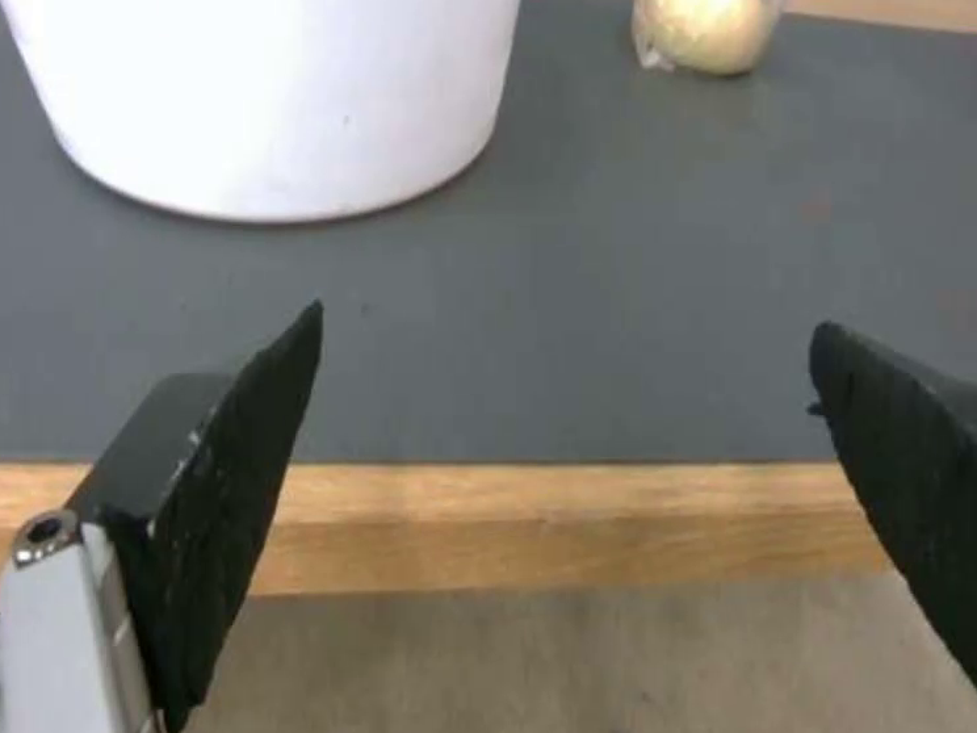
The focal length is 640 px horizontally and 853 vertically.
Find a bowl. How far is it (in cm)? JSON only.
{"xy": [268, 40], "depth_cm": 18.4}
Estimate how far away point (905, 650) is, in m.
1.05
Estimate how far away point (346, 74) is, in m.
0.20
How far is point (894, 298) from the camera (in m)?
0.24
